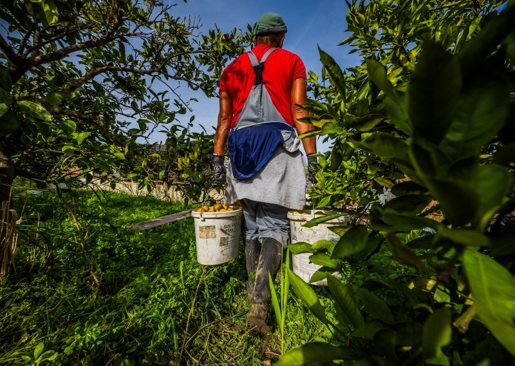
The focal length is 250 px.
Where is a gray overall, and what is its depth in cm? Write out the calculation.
Location: (275, 172)
Edges: (266, 52), (273, 238)
Size in the image = √((273 - 266)² + (238 - 52)²) = 186 px
Real size ≈ 96.4 cm
Distance = focal length · real size / size in the image = 250 · 96.4 / 186 = 129.6 cm
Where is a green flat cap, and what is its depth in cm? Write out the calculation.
Location: (270, 24)
Edges: (253, 27), (285, 23)
Size in the image = √((285 - 253)² + (27 - 23)²) = 32 px
Real size ≈ 17.5 cm
Distance = focal length · real size / size in the image = 250 · 17.5 / 32 = 136.7 cm
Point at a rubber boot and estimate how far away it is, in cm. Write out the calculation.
Location: (264, 284)
Edges: (257, 328), (272, 239)
Size in the image = √((272 - 257)² + (328 - 239)²) = 90 px
Real size ≈ 41.0 cm
Distance = focal length · real size / size in the image = 250 · 41.0 / 90 = 113.9 cm
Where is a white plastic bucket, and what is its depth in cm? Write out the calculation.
Location: (311, 238)
Edges: (302, 279), (318, 209)
Size in the image = √((318 - 302)² + (279 - 209)²) = 72 px
Real size ≈ 32.9 cm
Distance = focal length · real size / size in the image = 250 · 32.9 / 72 = 114.2 cm
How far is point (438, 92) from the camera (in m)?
0.34
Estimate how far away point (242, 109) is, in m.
1.38
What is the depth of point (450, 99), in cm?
33.1
